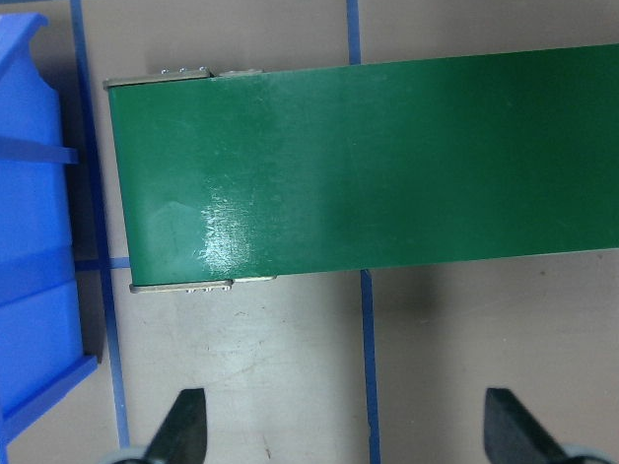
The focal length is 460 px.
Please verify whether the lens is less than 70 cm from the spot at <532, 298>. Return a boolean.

true

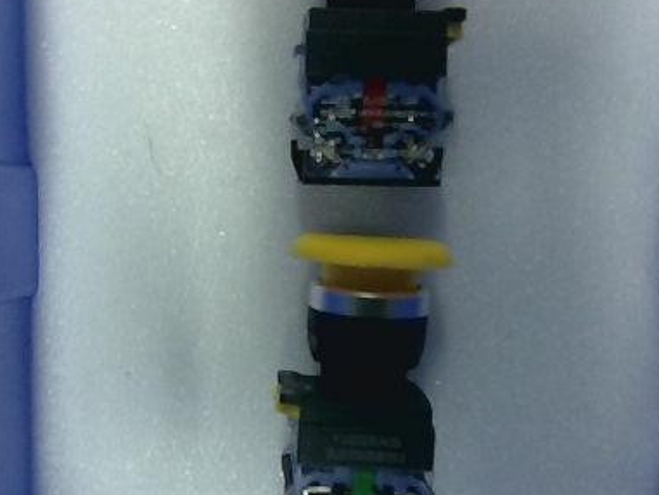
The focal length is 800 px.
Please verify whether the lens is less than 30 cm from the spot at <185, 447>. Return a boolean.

true

